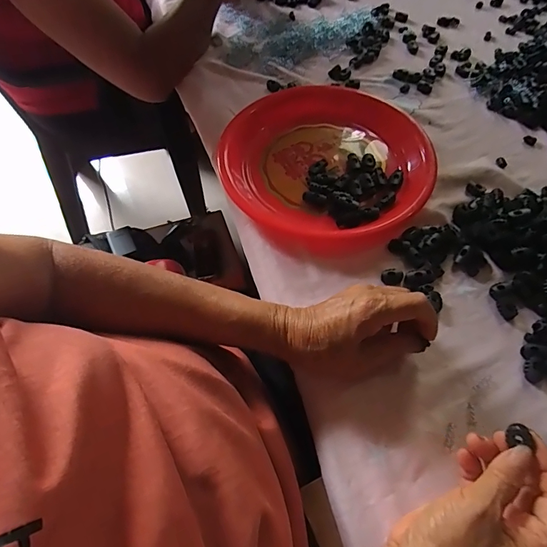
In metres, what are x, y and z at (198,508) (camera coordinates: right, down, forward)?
(-0.045, 0.142, 0.245)

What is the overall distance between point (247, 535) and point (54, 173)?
0.848 metres

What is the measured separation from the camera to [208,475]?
255 mm

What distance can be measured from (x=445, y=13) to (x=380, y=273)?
53.9 cm

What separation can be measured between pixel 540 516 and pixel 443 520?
0.214 feet

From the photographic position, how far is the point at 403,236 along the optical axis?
45.2cm

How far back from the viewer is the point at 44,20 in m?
0.568

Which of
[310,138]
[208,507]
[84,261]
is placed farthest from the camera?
[310,138]

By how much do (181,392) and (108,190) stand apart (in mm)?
1093

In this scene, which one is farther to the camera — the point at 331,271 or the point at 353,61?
the point at 353,61

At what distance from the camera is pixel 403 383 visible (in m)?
0.374

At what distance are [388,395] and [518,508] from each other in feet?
0.395

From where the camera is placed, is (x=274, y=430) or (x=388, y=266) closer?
(x=274, y=430)

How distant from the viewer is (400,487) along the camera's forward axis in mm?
327

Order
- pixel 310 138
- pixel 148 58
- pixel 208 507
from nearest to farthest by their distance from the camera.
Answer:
pixel 208 507, pixel 310 138, pixel 148 58

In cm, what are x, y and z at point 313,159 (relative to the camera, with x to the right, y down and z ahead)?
(5.0, -14.5, 51.4)

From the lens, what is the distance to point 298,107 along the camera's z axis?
545 millimetres

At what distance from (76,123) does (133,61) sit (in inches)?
8.97

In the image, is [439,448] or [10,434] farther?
[439,448]

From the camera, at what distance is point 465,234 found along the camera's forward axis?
444 millimetres

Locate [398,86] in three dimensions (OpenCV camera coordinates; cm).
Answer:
(18.2, -27.4, 59.3)

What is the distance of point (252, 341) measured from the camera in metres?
0.361

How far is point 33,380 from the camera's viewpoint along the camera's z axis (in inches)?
8.48
